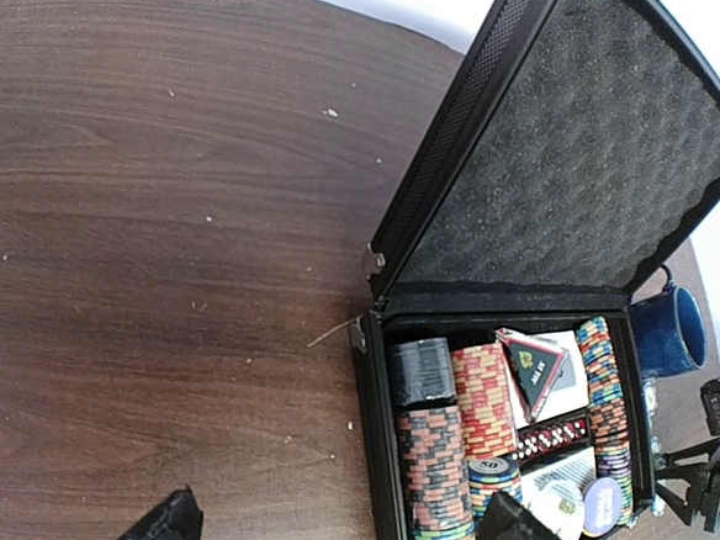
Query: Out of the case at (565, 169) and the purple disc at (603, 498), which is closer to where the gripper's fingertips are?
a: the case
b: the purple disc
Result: a: the case
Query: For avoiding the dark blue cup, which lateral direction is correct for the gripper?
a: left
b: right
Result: a: left
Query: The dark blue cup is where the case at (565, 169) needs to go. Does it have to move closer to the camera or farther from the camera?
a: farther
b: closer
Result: a: farther
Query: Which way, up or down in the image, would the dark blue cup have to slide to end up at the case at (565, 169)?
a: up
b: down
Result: a: up
